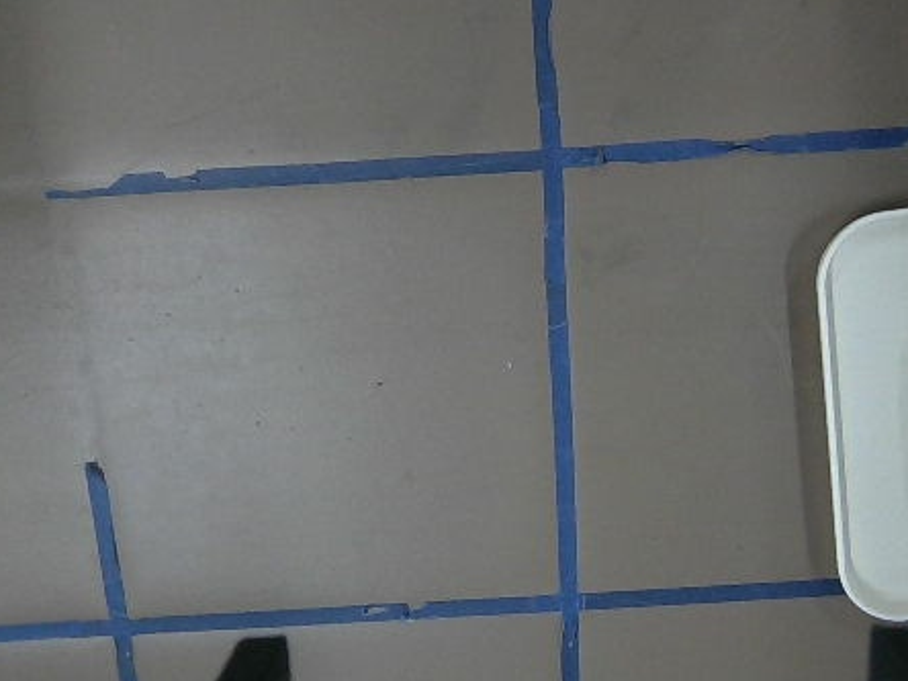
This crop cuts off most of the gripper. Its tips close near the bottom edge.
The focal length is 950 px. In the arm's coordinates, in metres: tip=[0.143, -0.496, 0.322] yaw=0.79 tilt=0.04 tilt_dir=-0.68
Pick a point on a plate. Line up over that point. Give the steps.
Plate: at (892, 277)
Spot straight below the gripper: (525, 327)
Gap right in the image ≈ 0.183 m
Gap up in the image ≈ 0.022 m
Image right, in the arm's axes = (cos(yaw), sin(yaw)) = (cos(0.79), sin(0.79)) = (0.704, 0.710)
Image up, in the arm's axes = (-sin(yaw), cos(yaw)) = (-0.710, 0.704)
Move = gap right × image right + gap up × image up = 0.183 × (0.704, 0.710) + 0.022 × (-0.710, 0.704) = (0.113, 0.145) m
New position = tip + move = (0.143, -0.496) + (0.113, 0.145) = (0.256, -0.351) m
Length of the move = √(0.113² + 0.145²) = 0.184 m
Lined up already (within 0.02 m)? 0.184 ≥ 0.02, so no
